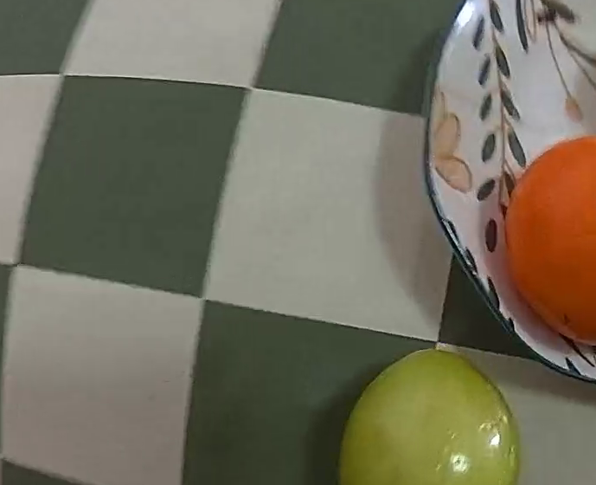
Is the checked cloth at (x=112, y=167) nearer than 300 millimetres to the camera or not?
Yes.
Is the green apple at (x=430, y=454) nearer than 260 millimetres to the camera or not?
Yes.
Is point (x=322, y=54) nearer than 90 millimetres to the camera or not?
No.
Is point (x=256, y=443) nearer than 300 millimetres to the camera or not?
Yes.
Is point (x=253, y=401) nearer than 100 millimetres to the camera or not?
No.
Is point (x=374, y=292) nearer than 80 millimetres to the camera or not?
No.
